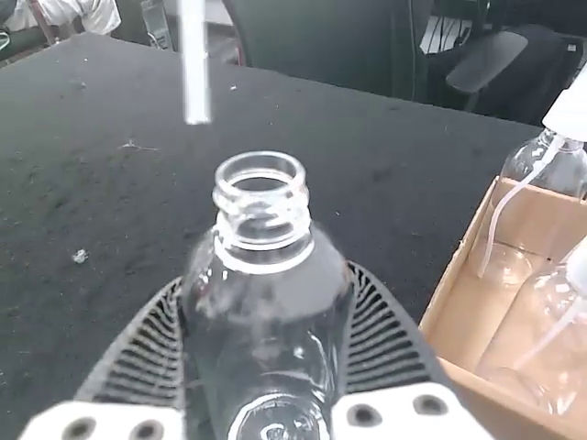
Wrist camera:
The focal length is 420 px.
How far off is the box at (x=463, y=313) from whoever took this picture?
Roughly 25.4 centimetres.
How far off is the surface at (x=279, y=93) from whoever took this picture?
Roughly 46.0 centimetres.
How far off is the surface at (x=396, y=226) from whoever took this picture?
Roughly 29.7 centimetres.
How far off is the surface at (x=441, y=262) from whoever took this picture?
Roughly 27.3 centimetres.
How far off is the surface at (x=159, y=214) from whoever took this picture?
Roughly 32.5 centimetres.
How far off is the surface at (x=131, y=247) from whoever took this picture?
Roughly 30.1 centimetres.
